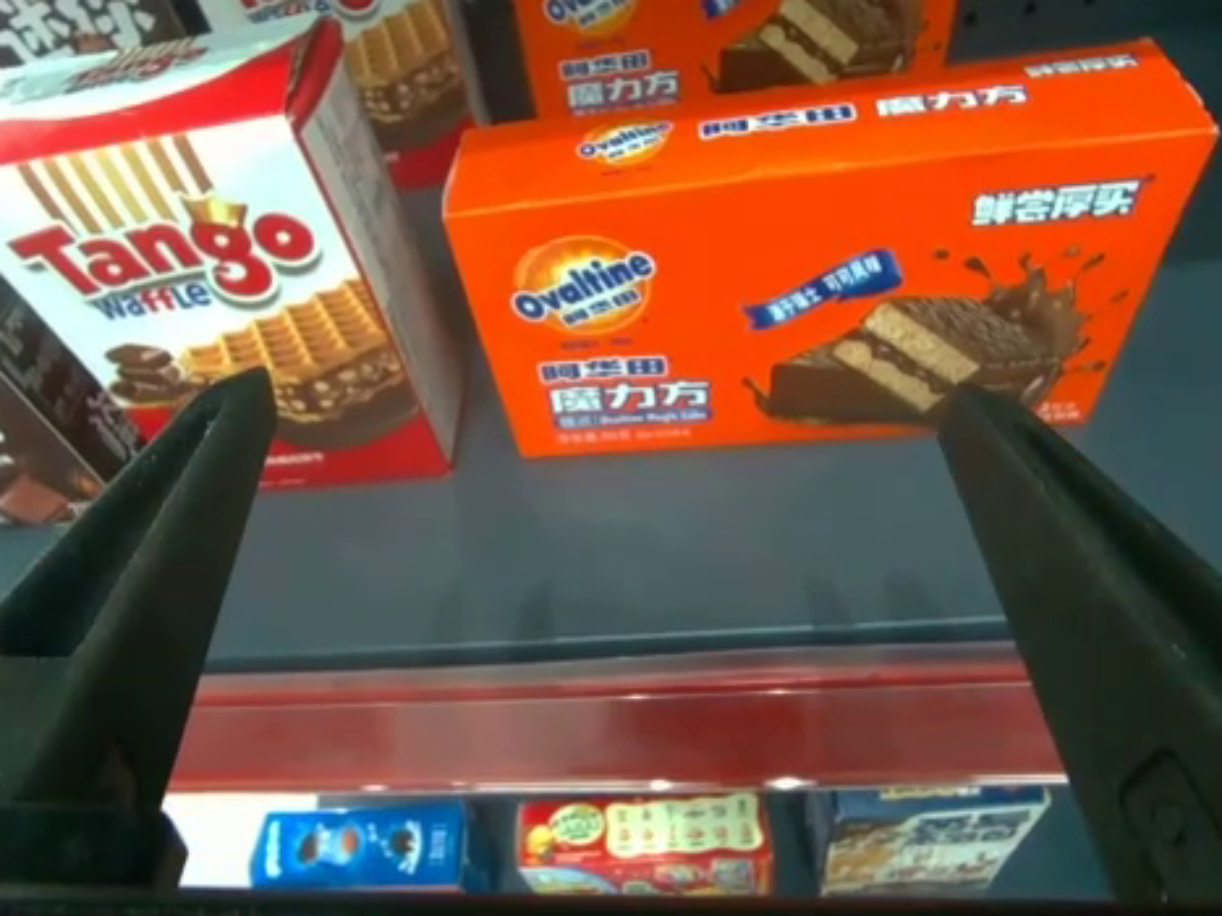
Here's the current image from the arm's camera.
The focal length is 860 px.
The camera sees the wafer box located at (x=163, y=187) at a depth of 197 millimetres.
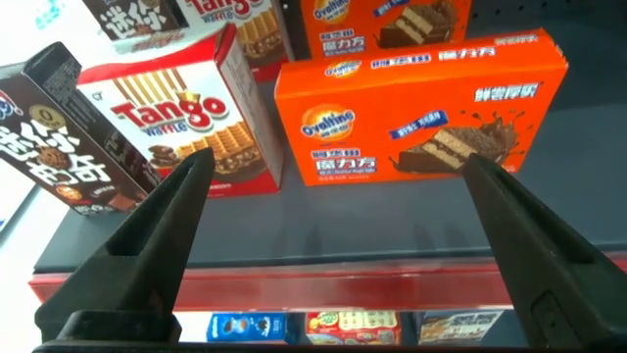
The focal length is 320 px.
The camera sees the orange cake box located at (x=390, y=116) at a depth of 213 millimetres.
